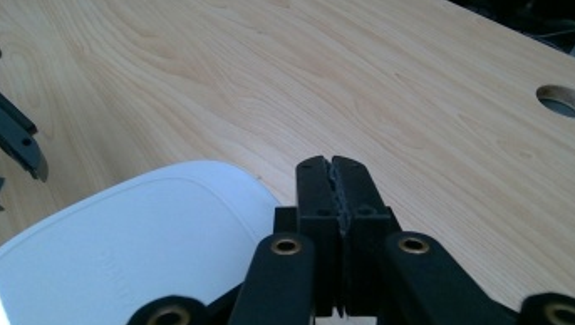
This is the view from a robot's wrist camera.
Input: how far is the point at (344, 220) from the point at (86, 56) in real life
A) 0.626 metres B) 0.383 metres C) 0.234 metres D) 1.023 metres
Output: B
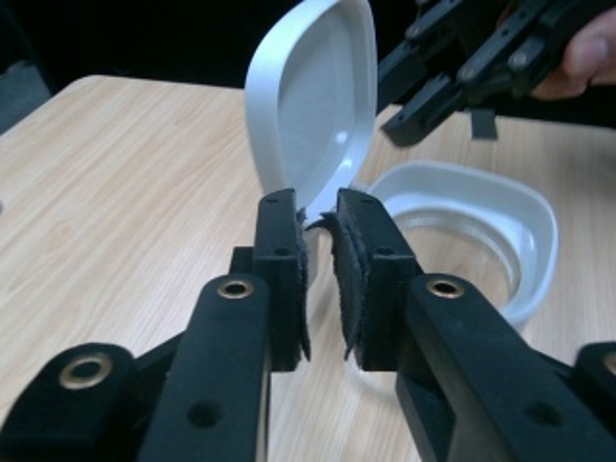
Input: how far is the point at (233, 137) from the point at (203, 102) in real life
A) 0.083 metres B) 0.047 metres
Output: A
